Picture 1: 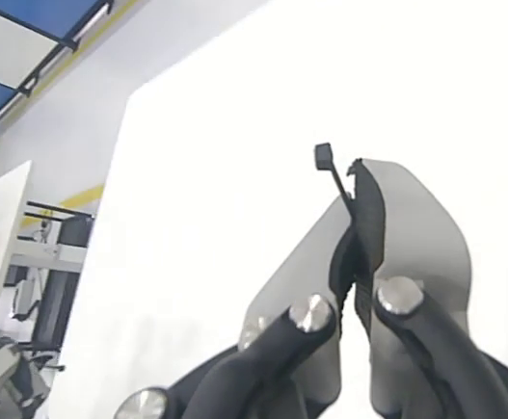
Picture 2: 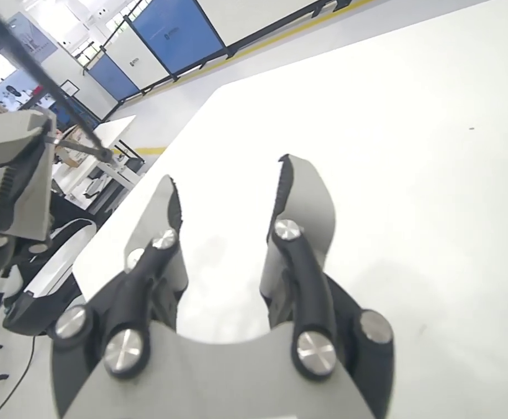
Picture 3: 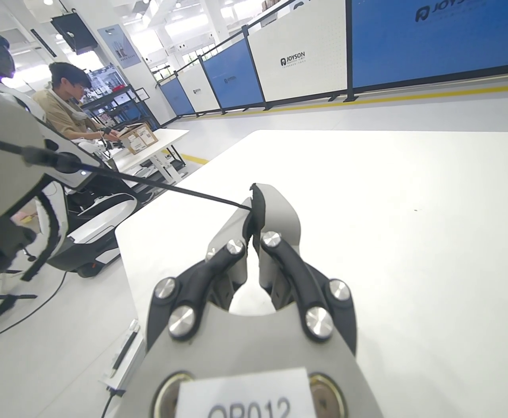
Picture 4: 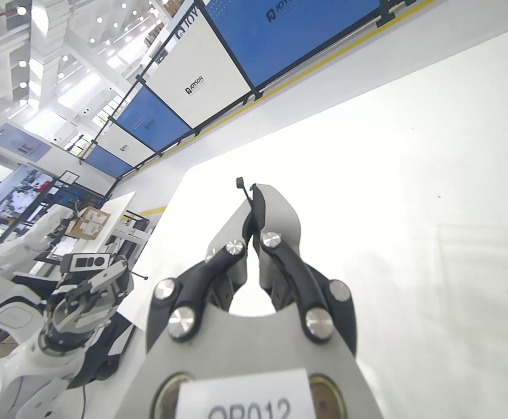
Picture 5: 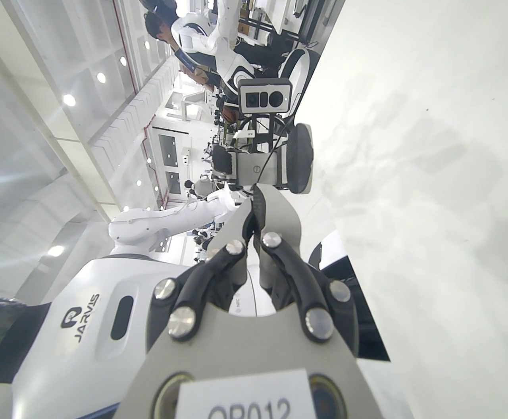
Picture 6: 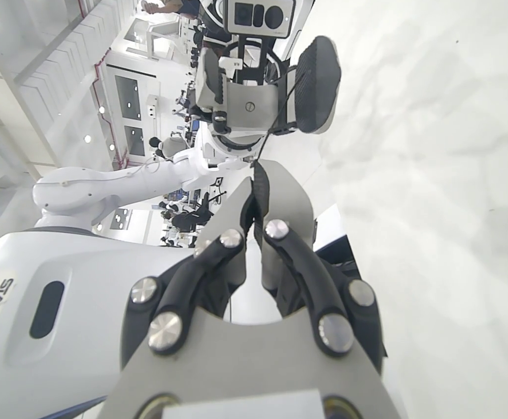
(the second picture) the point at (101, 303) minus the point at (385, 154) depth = -19 cm
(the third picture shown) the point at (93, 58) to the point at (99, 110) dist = 88 cm
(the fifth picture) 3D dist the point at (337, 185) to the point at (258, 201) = 26 cm
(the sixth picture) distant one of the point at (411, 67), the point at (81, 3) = The point at (81, 3)
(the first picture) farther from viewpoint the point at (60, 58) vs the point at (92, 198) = The point at (60, 58)
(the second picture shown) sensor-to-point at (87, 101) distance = 340 cm
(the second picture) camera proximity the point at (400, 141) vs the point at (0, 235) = The point at (0, 235)
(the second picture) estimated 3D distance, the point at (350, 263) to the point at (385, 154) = 13 cm
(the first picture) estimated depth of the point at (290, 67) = 54 cm
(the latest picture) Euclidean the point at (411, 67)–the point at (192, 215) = 305 cm
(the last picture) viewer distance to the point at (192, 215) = 307 cm
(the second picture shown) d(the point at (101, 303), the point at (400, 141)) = 29 cm
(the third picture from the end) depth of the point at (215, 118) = 257 cm
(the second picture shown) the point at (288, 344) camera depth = 7 cm
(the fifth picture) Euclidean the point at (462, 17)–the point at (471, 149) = 13 cm
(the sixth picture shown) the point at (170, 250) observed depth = 48 cm
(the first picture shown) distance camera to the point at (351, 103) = 43 cm
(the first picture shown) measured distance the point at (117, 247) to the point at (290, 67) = 42 cm
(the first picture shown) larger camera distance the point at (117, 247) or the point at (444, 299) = The point at (117, 247)
